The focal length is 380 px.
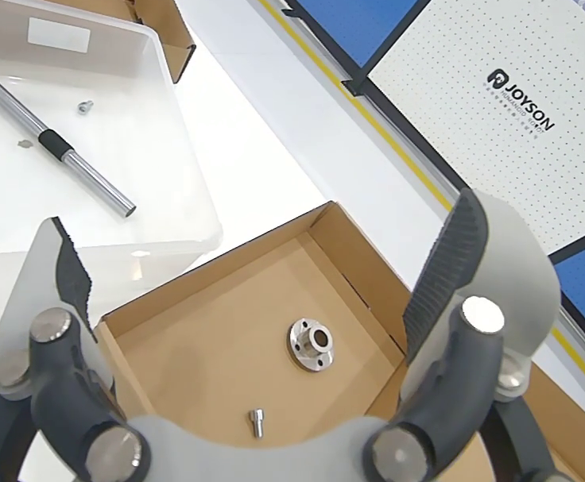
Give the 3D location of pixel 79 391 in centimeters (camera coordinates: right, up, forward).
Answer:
(-3.8, -2.7, 7.1)

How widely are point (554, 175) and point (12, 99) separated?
1416 millimetres

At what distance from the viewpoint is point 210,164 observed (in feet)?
1.517

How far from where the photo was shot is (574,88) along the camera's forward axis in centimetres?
104.0

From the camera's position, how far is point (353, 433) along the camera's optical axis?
67 mm

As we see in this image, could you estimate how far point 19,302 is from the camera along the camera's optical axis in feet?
0.280

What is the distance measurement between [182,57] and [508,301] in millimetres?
539

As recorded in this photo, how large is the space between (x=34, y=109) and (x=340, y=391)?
42.8 cm

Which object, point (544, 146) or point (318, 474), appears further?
point (544, 146)

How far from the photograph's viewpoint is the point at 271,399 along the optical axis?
1.205 feet

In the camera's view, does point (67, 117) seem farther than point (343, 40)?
No

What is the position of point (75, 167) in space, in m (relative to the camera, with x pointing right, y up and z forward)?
(-0.212, 0.068, 0.355)

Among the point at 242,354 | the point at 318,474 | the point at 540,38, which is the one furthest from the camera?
the point at 540,38

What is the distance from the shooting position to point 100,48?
41.9cm

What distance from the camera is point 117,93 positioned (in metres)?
0.438

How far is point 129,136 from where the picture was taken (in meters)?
0.417

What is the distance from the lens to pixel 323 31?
1.372 m

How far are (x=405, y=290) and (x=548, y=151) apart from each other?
104.2 cm

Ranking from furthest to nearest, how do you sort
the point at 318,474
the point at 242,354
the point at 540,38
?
1. the point at 540,38
2. the point at 242,354
3. the point at 318,474

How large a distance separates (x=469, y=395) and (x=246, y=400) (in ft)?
1.026

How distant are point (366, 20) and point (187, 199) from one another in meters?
1.225

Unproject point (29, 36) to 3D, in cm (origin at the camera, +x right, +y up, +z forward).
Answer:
(-29.3, 22.1, 37.2)

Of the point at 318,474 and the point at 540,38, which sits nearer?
the point at 318,474
